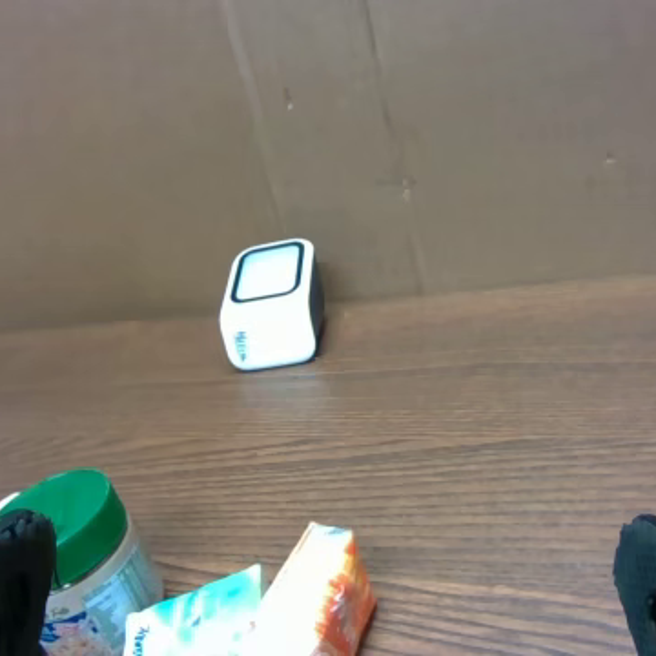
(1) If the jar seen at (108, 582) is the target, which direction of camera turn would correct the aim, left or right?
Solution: left
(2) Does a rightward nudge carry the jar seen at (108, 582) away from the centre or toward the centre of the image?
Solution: toward the centre
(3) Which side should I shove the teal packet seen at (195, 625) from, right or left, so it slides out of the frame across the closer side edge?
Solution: right
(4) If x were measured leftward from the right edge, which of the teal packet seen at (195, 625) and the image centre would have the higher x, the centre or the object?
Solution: the object
